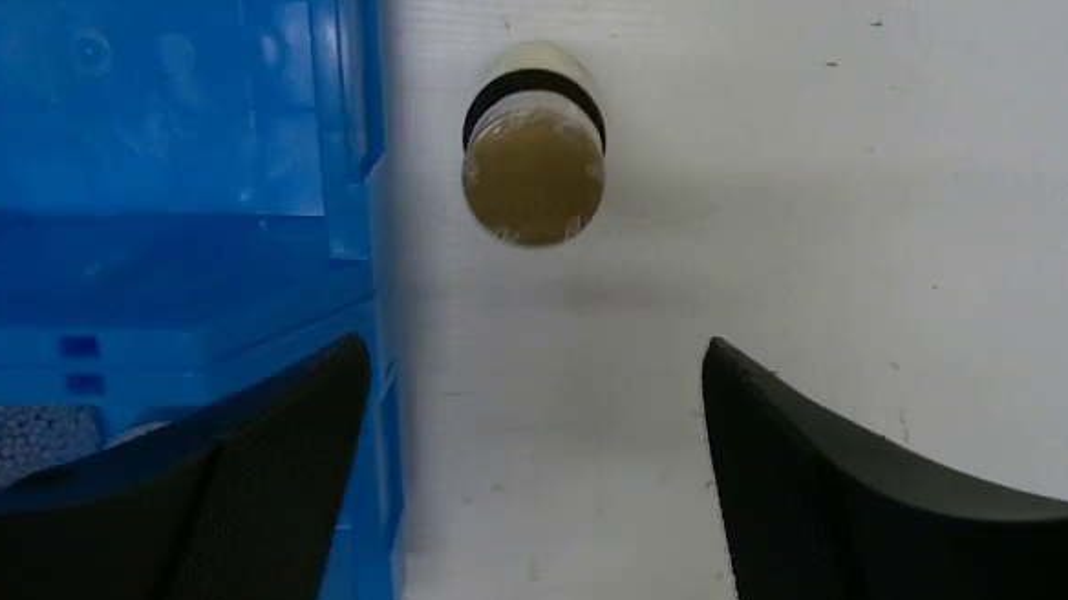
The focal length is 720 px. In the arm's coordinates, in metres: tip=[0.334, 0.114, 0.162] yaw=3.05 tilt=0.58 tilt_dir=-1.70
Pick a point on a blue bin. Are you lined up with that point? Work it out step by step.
Blue bin: pixel (183, 160)
Going straight down, the gripper lands at: (539, 200)
Error right in the image ≈ -0.140 m
Error up in the image ≈ 0.016 m
Image right, in the arm's axes = (cos(yaw), sin(yaw)) = (cos(3.05), sin(3.05)) = (-0.996, 0.091)
Image up, in the arm's axes = (-sin(yaw), cos(yaw)) = (-0.091, -0.996)
Move = error right × image right + error up × image up = -0.140 × (-0.996, 0.091) + 0.016 × (-0.091, -0.996) = (0.138, -0.029) m
Goal = tip + move = (0.334, 0.114) + (0.138, -0.029) = (0.472, 0.085) m
Length of the move = √(0.138² + (-0.029)²) = 0.141 m
Lined up (within 0.02 m)? 0.141 ≥ 0.02, so no
